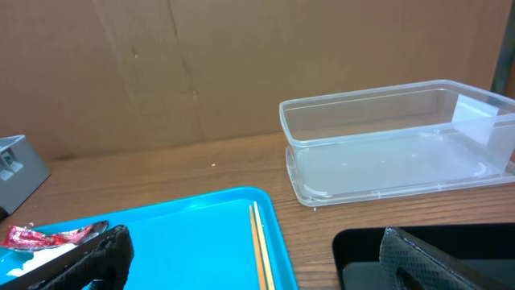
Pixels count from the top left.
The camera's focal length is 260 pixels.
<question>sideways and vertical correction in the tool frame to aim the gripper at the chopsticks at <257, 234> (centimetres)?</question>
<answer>right by 0.2 cm, down by 17.8 cm</answer>
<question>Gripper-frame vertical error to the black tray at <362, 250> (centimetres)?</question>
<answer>down by 14.8 cm</answer>
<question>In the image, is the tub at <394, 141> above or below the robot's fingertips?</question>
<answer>above</answer>
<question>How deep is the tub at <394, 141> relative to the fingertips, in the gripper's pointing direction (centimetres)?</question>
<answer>~23.5 cm</answer>
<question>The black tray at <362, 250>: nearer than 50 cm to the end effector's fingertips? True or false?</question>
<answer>true</answer>
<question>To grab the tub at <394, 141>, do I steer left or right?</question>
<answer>right</answer>
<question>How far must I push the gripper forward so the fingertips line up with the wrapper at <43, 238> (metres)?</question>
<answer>~0.206 m</answer>
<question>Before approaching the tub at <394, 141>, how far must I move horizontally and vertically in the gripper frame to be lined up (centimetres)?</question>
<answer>right by 17.8 cm, down by 6.5 cm</answer>
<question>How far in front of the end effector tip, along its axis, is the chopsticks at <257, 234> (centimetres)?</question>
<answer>~19.1 cm</answer>
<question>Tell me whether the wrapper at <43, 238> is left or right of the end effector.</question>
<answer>left</answer>
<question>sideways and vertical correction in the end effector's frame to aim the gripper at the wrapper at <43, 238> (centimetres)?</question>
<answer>left by 30.4 cm, down by 20.4 cm</answer>
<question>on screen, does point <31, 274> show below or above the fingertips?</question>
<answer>below</answer>
